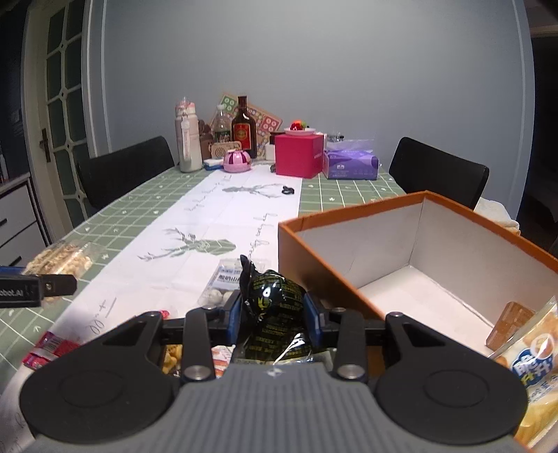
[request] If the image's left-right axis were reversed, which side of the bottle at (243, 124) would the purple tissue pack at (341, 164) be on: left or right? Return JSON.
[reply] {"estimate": "left"}
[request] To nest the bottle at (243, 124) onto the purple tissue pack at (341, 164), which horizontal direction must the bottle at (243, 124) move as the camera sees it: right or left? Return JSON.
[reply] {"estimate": "right"}
